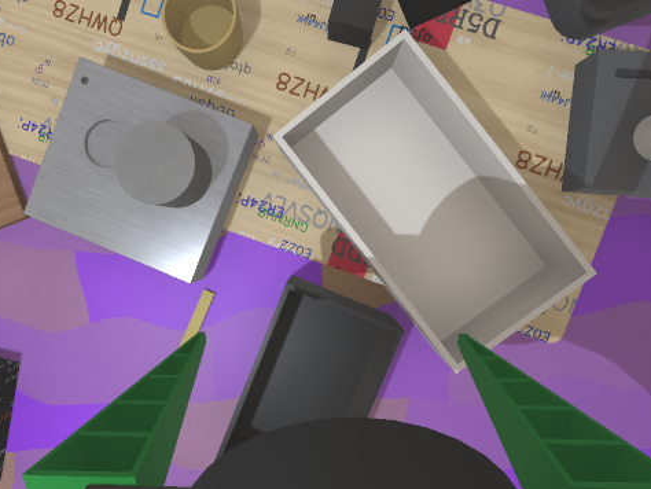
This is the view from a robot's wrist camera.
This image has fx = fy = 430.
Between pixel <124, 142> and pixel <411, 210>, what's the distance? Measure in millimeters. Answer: 196 millimetres
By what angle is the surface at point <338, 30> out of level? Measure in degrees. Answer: 90 degrees
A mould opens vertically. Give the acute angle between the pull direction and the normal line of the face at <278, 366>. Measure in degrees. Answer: 0 degrees
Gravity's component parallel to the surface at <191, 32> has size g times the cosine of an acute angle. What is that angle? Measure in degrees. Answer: 90 degrees
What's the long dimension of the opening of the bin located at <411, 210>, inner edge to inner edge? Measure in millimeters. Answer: 177 millimetres
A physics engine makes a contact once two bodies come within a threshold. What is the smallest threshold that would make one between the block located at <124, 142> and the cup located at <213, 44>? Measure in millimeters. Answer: 28 millimetres
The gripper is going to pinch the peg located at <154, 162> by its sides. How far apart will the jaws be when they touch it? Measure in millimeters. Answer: 49 millimetres
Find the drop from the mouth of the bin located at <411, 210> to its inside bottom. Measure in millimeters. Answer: 46 millimetres
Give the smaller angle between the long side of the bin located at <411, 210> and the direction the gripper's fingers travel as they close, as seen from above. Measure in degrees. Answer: 53 degrees
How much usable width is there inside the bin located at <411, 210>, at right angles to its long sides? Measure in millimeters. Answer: 93 millimetres
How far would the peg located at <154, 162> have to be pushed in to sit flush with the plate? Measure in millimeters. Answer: 39 millimetres
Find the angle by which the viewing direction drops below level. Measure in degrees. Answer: 88 degrees
